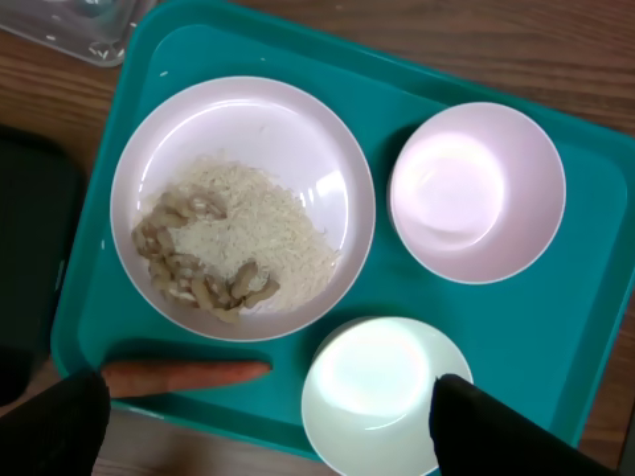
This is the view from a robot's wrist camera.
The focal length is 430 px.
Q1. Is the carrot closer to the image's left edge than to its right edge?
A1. yes

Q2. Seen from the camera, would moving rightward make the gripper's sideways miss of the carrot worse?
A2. yes

